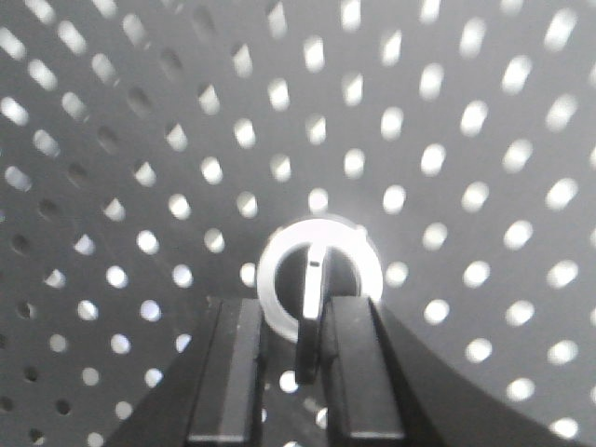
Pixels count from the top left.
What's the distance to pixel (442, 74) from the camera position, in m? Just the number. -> 0.136
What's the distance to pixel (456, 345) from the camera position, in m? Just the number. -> 0.147
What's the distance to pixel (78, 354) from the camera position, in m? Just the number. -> 0.163
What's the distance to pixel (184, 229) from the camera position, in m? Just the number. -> 0.156
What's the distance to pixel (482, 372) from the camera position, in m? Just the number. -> 0.148
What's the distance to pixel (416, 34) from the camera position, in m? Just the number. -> 0.137
